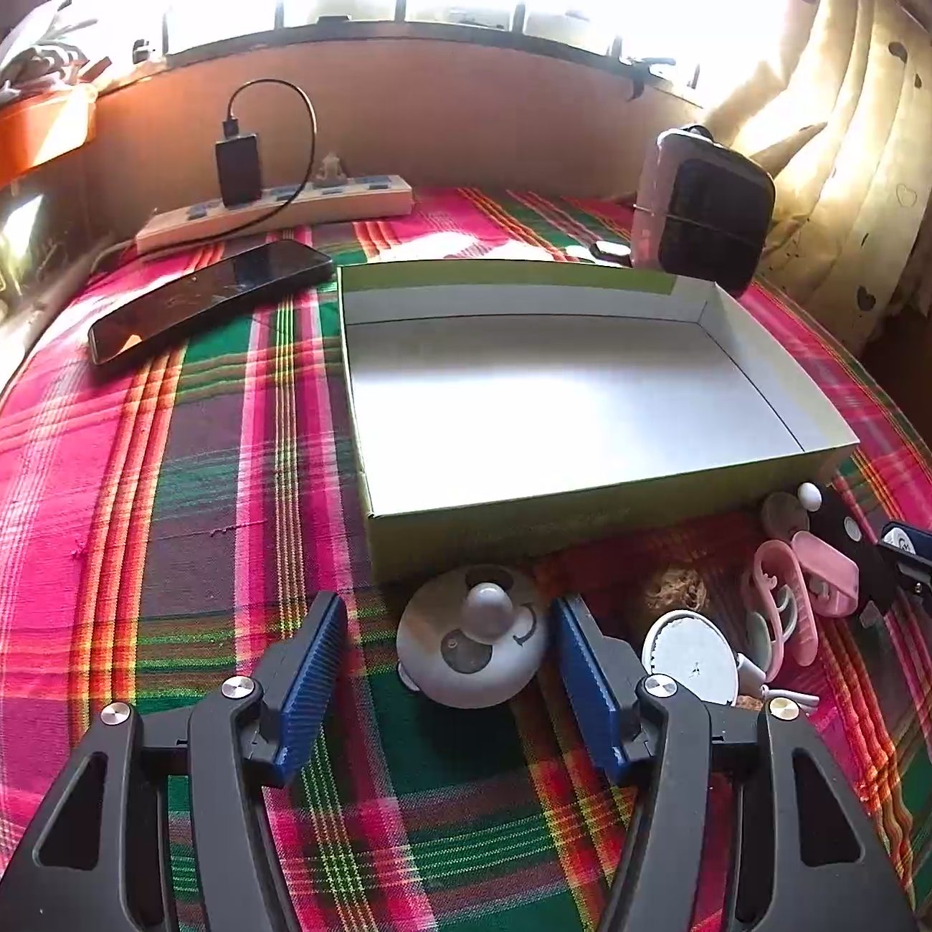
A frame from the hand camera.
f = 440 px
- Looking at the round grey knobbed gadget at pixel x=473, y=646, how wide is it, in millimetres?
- I'd put it at 40 mm.
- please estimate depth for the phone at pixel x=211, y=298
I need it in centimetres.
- It's about 21.4 cm away.
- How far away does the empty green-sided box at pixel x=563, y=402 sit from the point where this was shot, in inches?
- The depth is 7.5 in.
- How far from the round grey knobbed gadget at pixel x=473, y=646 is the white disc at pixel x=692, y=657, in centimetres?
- It's about 5.6 cm.
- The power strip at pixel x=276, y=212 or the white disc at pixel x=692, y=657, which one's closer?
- The white disc is closer to the camera.
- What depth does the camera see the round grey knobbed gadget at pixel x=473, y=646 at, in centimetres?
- That's 10.6 cm.
